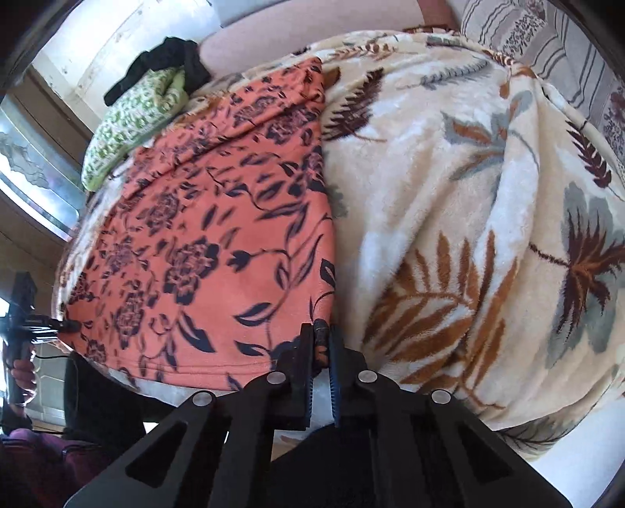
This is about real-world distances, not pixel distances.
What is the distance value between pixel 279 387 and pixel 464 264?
124 mm

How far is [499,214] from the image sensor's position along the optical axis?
0.115 meters

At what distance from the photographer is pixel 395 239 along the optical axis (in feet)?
0.460

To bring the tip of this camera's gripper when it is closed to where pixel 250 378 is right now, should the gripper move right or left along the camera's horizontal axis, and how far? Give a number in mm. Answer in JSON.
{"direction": "left", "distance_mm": 45}

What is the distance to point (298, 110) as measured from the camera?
0.256 metres

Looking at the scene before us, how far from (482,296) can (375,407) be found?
9.3 centimetres

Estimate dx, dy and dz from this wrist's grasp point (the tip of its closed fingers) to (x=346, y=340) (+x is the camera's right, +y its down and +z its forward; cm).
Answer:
(1.6, 0.7, 0.7)

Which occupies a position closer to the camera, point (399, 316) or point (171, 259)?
point (399, 316)

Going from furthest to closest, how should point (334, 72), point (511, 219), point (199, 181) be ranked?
point (334, 72) > point (199, 181) > point (511, 219)

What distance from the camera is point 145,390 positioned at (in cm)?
17.2

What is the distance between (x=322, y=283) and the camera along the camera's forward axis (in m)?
0.140

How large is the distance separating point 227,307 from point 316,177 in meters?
0.124

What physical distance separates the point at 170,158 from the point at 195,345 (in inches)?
13.77

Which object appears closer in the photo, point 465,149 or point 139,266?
point 465,149

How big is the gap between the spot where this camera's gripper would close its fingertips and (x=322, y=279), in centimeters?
3.1

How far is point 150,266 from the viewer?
222mm

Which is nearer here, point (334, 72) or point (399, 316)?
point (399, 316)

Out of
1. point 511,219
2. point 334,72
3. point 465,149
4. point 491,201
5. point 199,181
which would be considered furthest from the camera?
point 334,72

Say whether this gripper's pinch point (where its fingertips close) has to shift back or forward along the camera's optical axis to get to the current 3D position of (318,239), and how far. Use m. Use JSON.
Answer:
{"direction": "forward", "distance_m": 0.027}

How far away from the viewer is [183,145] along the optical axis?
13.42 inches

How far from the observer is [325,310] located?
0.130 metres

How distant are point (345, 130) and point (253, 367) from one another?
0.238 metres

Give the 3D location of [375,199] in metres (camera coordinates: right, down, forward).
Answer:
(0.041, -0.048, 0.166)

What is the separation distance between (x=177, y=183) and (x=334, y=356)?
1.051ft

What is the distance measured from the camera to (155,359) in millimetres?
170

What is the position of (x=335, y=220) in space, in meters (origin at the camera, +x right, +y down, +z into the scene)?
(0.013, -0.035, 0.178)

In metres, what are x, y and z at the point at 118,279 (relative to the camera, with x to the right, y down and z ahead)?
(-0.271, 0.017, 0.242)
